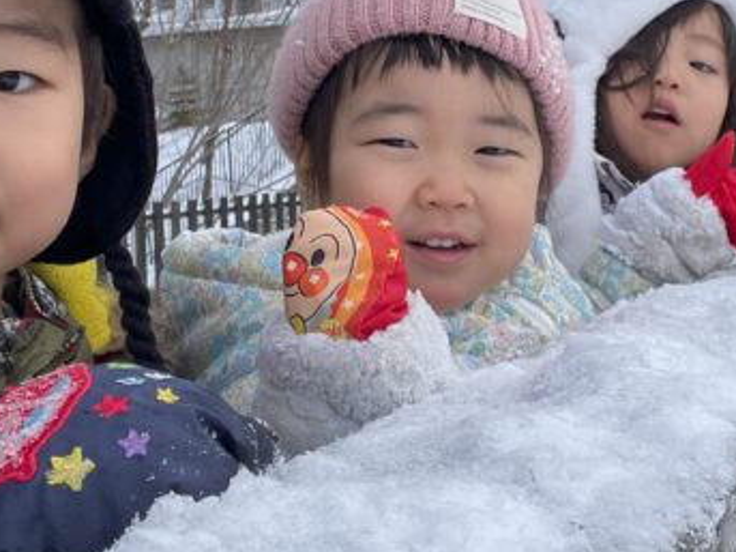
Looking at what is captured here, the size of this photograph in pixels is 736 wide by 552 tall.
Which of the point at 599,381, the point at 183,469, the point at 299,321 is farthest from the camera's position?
the point at 299,321

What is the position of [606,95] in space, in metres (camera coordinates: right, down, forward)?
(0.55, -0.42, 2.75)

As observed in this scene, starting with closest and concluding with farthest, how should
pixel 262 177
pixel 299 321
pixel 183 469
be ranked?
pixel 183 469 < pixel 299 321 < pixel 262 177

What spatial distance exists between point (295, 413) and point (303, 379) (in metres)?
0.05

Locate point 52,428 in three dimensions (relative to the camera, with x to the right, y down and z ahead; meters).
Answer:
(-0.21, 0.10, 0.85)

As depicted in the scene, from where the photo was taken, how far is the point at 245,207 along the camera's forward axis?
10492 mm

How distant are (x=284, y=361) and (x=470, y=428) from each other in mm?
435

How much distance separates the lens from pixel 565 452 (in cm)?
87

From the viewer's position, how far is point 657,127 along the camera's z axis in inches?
106

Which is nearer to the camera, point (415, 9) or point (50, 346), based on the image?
point (50, 346)

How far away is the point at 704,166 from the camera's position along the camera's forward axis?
7.82 ft

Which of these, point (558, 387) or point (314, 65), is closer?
point (558, 387)

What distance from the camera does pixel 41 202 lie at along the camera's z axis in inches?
53.0

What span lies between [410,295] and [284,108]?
743 millimetres

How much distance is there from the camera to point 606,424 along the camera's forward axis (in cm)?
94

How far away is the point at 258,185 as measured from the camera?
15.1 meters

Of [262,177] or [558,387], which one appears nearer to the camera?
[558,387]

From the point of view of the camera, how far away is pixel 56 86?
134cm

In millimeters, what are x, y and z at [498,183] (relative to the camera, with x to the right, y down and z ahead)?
(196, -138, 1797)

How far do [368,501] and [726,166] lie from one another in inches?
69.1

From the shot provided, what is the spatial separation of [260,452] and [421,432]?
0.15 meters

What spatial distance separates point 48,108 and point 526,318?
85 centimetres

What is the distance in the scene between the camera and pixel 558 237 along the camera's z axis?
2.58 metres
